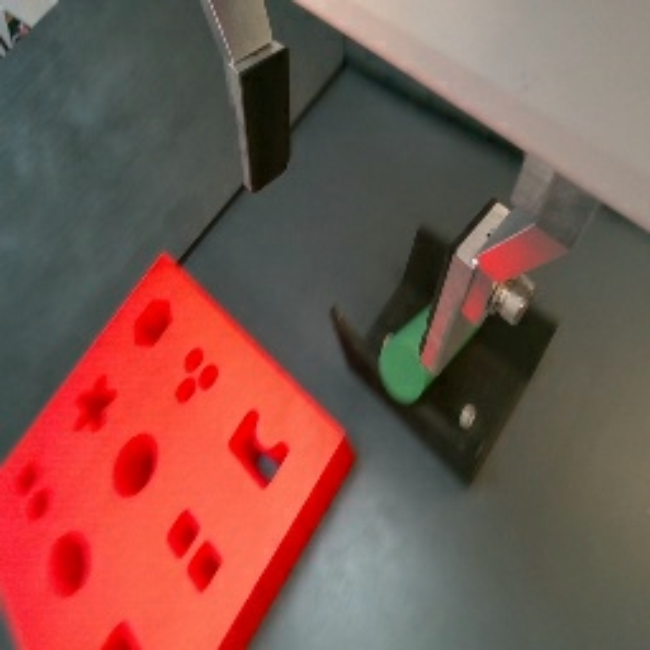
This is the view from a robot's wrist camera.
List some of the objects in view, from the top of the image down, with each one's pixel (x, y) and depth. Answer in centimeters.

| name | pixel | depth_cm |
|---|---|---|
| black metal bracket | [465, 410] | 29.7 |
| red shape sorting board | [168, 491] | 29.2 |

